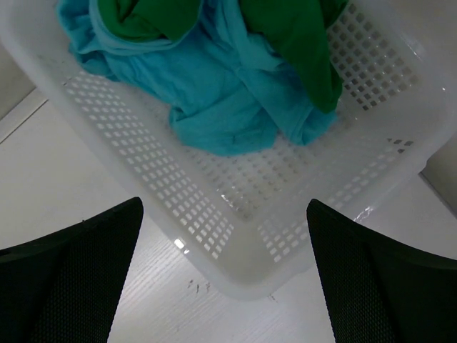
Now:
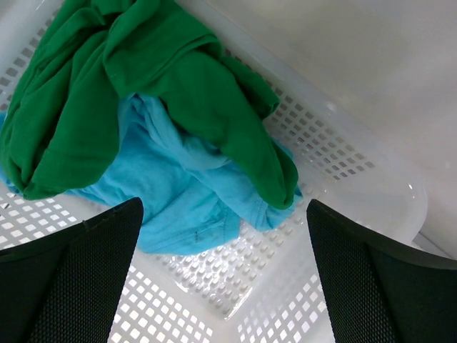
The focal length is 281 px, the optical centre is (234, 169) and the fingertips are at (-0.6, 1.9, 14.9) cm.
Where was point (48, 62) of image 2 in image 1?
out of view
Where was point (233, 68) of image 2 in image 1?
out of view
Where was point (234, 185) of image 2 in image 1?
[280, 93]
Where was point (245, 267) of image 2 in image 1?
[271, 178]
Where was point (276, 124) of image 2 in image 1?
[329, 43]
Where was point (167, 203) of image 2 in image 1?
[214, 102]
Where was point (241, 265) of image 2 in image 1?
[269, 176]
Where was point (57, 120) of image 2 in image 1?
out of view
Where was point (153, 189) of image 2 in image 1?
[203, 88]
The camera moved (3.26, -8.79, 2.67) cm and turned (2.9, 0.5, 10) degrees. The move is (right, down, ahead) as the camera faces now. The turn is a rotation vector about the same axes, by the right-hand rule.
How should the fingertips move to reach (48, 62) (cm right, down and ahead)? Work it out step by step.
In image 1: out of view, so can't triangulate
Depth by eye ≈ 18.2 cm
Right of the camera ≈ -12.2 cm
Down from the camera ≈ -7.0 cm
Offset = (right, down, depth) − fingertips = (-12.2, -7.0, 18.2) − (-0.6, 1.9, 14.9) = (-11.6, -8.9, 3.3) cm
Would the fingertips close on that exact spot? no
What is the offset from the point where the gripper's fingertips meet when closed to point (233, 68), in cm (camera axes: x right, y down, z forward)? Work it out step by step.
In image 1: out of view, so can't triangulate
Depth by eye ≈ 20.7 cm
Right of the camera = (x − centre x) × depth / focal length = (233 − 234) × 20.7 / 281 = -0.1 cm
Down from the camera = (y − centre y) × depth / focal length = (68 − 169) × 20.7 / 281 = -7.4 cm
Offset = (right, down, depth) − fingertips = (-0.1, -7.4, 20.7) − (-0.6, 1.9, 14.9) = (0.5, -9.3, 5.8) cm
Would the fingertips close on that exact spot? no
